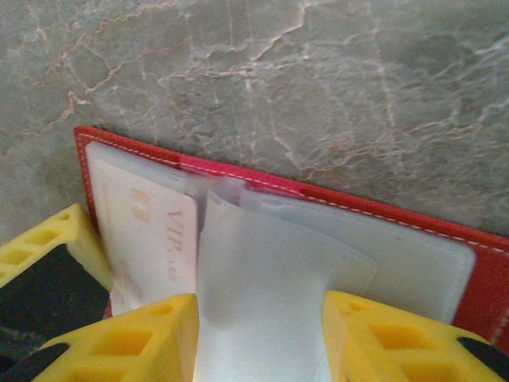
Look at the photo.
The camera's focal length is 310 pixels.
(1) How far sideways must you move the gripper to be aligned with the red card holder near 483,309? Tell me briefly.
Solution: Maybe 5.5cm right.
